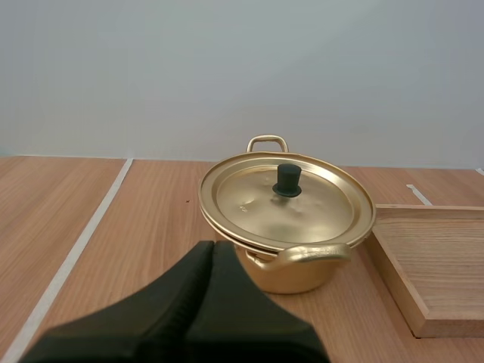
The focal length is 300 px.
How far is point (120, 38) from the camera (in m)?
0.386
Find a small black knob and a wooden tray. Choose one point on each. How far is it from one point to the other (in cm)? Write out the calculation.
Small black knob: at (286, 187), depth ≈ 27.6 cm
Wooden tray: at (426, 249), depth ≈ 32.4 cm
Gap across the image ≈ 17.7 cm
Depth gap = 32.4 - 27.6 = 4.8 cm
Straight-line distance = √(gap across the image² + depth gap²) = √(17.7² + 4.8²) = 18.3 cm
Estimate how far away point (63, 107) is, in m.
0.431
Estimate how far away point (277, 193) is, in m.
0.276
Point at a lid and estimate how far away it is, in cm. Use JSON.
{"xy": [274, 200], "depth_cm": 26.9}
